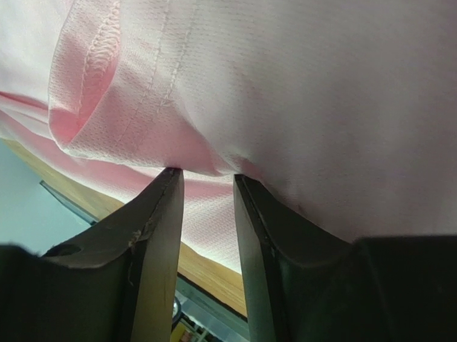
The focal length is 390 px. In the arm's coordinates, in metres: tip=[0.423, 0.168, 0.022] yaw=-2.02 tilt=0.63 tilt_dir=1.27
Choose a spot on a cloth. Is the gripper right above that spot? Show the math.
Cloth: pixel (343, 53)
Where the gripper would land: (208, 168)
Gap right in the image ≈ 0.030 m
Gap up in the image ≈ 0.069 m
Image right, in the arm's axes = (cos(yaw), sin(yaw)) = (cos(-2.02), sin(-2.02)) = (-0.434, -0.901)
Image up, in the arm's axes = (-sin(yaw), cos(yaw)) = (0.901, -0.434)
Move = gap right · image right + gap up · image up = 0.030 · (-0.434, -0.901) + 0.069 · (0.901, -0.434) = (0.049, -0.057) m
Goal = tip + move = (0.423, 0.168) + (0.049, -0.057) = (0.472, 0.111) m
Distance to move = √(0.049² + (-0.057)²) = 0.075 m
Lined up (within 0.02 m)? 0.075 ≥ 0.02, so no
